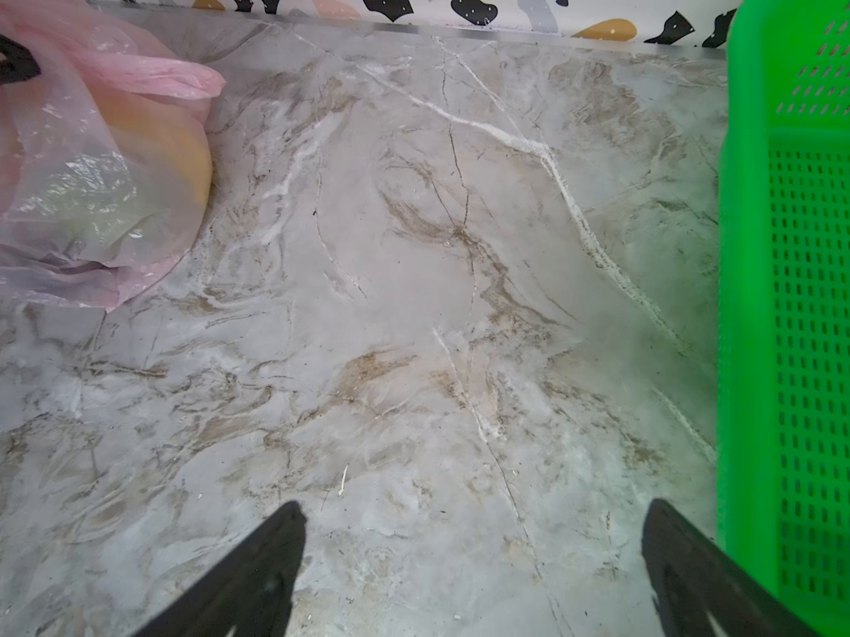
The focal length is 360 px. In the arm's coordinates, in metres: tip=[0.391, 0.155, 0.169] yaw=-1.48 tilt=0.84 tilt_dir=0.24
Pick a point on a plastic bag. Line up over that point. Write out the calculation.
Plastic bag: at (91, 153)
Spot straight below the gripper: (510, 481)
Offset right in the picture ≈ -0.283 m
Offset up in the picture ≈ 0.208 m
Picture right, in the arm's axes = (cos(yaw), sin(yaw)) = (cos(-1.48), sin(-1.48)) = (0.091, -0.996)
Picture up, in the arm's axes = (-sin(yaw), cos(yaw)) = (0.996, 0.091)
Move = offset right · picture right + offset up · picture up = -0.283 · (0.091, -0.996) + 0.208 · (0.996, 0.091) = (0.181, 0.301) m
Goal = tip + move = (0.391, 0.155) + (0.181, 0.301) = (0.572, 0.456) m
Distance to move = √(0.181² + 0.301²) = 0.351 m
Lined up to begin with (within 0.02 m)? 0.351 ≥ 0.02, so no
